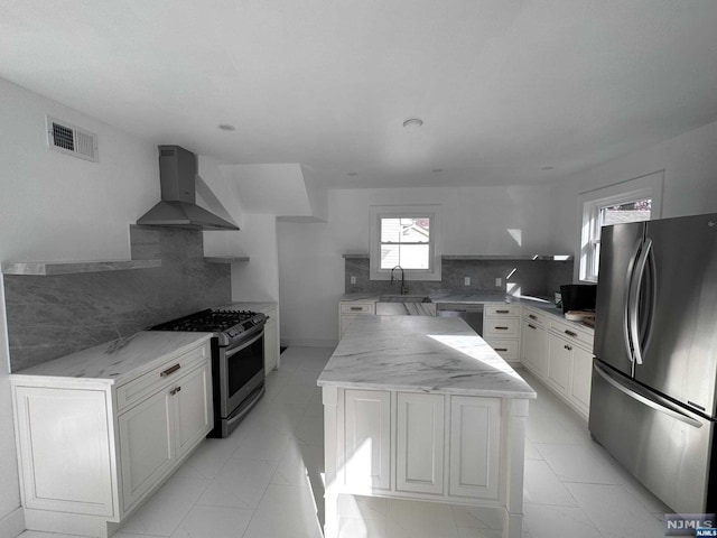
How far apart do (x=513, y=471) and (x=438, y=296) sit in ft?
9.16

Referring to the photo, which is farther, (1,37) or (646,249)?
(646,249)

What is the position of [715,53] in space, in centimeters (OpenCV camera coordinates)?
(166, -101, 136)

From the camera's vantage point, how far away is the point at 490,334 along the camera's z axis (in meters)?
3.81

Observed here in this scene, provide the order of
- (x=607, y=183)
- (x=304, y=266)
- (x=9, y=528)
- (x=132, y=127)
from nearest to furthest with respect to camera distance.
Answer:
(x=9, y=528) → (x=132, y=127) → (x=607, y=183) → (x=304, y=266)

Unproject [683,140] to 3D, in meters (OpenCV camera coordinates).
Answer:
(2.56, -1.01, 2.28)

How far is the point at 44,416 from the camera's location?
1582 millimetres

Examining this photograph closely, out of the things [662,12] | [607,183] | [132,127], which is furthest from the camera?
[607,183]

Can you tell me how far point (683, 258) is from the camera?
1646mm

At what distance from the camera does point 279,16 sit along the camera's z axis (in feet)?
3.72

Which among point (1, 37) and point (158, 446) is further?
point (158, 446)

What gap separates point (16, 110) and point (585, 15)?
2835 millimetres

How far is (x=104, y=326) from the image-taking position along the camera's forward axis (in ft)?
6.88

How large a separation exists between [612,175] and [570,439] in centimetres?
263

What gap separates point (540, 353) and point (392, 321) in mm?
1964

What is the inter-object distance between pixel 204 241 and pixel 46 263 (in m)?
1.85

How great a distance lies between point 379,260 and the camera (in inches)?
181

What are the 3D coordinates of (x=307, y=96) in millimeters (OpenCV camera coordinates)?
(-306, -1031, 1743)

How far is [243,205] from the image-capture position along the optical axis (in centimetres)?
365

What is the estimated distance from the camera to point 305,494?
187 cm

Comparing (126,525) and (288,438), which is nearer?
(126,525)

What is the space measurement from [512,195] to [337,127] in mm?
3272

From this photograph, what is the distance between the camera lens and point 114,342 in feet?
6.82
